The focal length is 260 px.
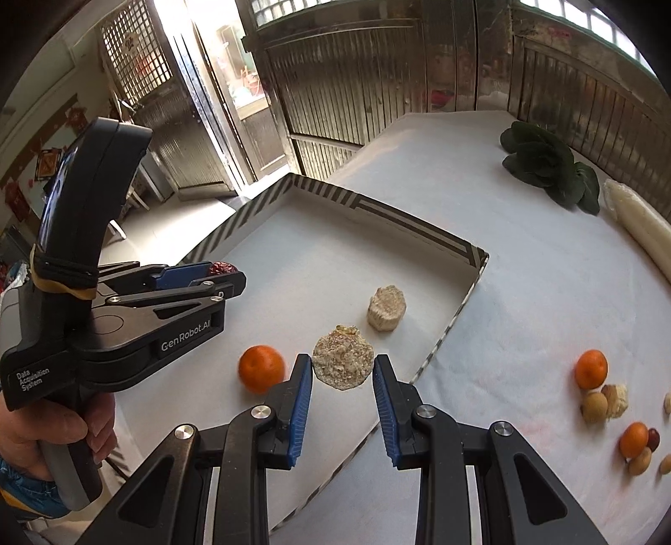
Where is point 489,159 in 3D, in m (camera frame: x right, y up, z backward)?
(0.220, 0.200, -0.290)

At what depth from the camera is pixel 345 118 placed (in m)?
0.690

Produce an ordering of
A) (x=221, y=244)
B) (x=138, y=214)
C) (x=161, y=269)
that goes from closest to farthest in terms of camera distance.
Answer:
(x=161, y=269)
(x=221, y=244)
(x=138, y=214)

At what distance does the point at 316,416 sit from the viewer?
16.2 centimetres

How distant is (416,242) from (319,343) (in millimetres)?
135

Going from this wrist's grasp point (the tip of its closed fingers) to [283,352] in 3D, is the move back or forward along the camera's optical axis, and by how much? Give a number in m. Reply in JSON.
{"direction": "forward", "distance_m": 0.062}

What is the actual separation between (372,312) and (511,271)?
0.137 m

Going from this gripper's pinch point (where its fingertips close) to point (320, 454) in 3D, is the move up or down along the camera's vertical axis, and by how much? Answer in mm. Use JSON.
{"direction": "down", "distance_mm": 67}

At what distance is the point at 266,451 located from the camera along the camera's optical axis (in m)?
0.065

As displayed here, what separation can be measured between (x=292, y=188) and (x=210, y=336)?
212 millimetres

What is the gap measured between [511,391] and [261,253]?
25.2 cm

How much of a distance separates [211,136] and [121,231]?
154.7cm

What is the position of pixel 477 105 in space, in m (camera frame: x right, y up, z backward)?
(0.305, 0.421, -0.385)

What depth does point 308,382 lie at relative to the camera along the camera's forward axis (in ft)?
0.352

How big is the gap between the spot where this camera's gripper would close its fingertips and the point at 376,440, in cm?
6.4

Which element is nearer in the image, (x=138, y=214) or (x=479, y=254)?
(x=479, y=254)

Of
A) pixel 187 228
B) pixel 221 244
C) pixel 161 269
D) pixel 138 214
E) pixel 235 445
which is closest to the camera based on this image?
pixel 235 445

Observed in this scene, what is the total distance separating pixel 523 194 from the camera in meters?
0.244

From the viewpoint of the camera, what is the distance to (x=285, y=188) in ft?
0.890

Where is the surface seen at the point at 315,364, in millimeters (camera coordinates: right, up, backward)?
(-10, -31, -117)

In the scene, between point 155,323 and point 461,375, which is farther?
point 461,375

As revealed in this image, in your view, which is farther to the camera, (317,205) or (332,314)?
(317,205)

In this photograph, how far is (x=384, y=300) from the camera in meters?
0.179

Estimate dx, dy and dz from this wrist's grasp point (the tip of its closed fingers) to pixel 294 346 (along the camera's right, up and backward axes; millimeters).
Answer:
(-34, -1, -63)

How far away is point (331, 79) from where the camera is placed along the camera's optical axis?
0.585 meters

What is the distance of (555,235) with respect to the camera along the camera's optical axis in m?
0.204

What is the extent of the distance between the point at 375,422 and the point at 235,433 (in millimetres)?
111
